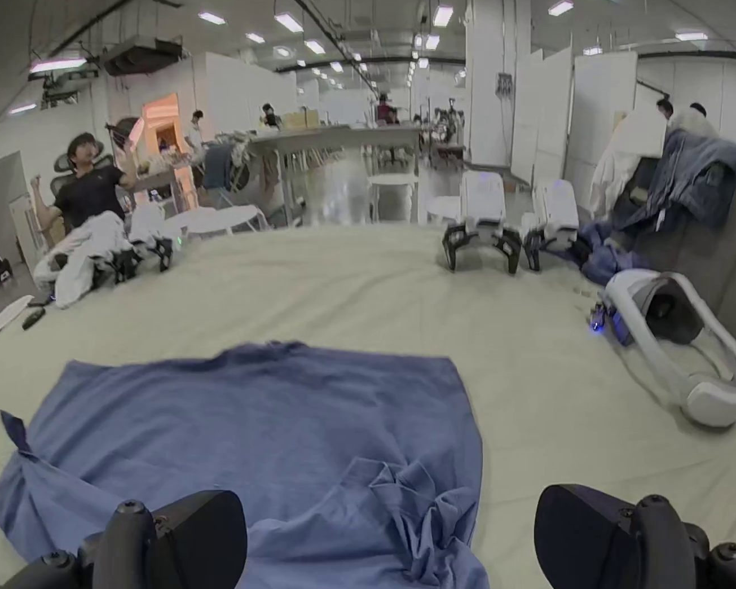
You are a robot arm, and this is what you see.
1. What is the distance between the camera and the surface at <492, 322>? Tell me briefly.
Looks like 0.446 m.
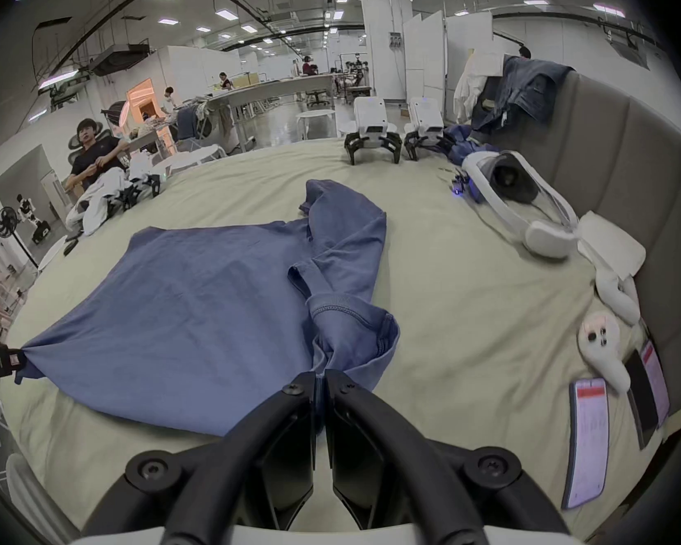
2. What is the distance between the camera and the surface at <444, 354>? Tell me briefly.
Looks like 0.225 m.
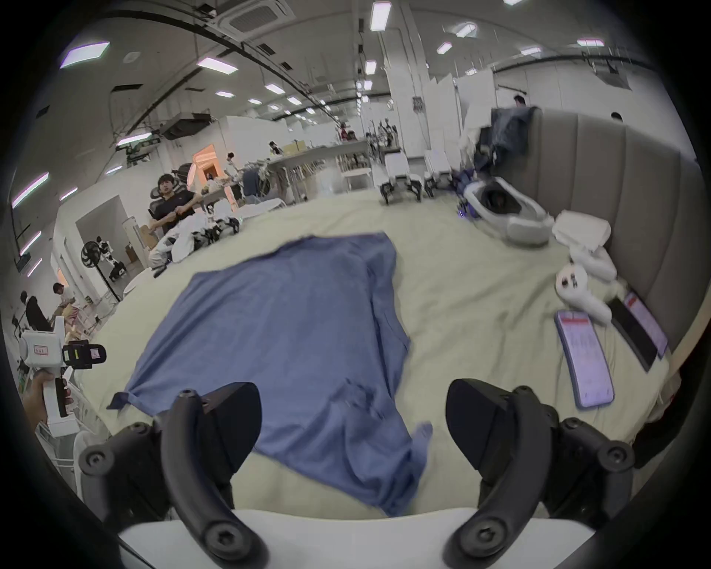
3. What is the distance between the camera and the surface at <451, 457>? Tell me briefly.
Looks like 0.148 m.
